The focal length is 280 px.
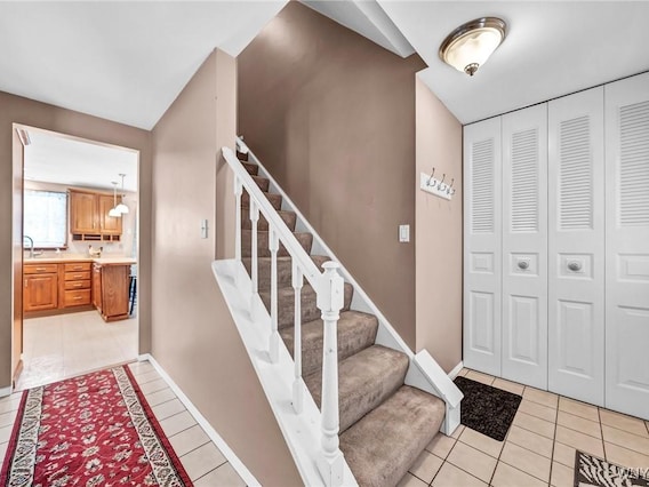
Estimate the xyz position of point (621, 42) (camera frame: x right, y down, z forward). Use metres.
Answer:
(1.72, -1.16, 1.63)

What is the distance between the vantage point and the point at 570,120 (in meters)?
2.14

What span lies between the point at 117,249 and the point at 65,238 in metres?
0.87

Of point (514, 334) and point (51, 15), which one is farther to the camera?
point (514, 334)

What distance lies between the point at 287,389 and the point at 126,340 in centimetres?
329

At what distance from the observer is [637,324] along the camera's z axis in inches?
75.0

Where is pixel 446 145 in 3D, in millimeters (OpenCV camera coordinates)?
(1034, -830, 2369)

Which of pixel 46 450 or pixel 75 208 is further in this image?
pixel 75 208

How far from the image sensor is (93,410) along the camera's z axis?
6.61 ft

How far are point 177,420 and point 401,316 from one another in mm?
1759

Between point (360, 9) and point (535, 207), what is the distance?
6.47ft

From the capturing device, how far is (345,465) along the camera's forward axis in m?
1.15

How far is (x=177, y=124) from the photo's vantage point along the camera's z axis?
2298mm

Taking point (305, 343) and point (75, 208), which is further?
point (75, 208)

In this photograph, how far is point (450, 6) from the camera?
144 cm

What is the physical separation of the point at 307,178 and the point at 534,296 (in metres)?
2.21

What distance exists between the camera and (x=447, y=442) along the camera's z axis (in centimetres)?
168

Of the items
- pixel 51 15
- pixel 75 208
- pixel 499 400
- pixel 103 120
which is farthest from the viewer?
pixel 75 208

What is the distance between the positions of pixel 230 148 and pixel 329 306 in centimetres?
136

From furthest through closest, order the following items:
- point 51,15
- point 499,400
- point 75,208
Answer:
point 75,208, point 499,400, point 51,15

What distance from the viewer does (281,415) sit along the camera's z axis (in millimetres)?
1197

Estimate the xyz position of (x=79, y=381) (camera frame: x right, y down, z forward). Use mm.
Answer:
(-2205, 1239, 2454)

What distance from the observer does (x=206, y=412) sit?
6.03 ft
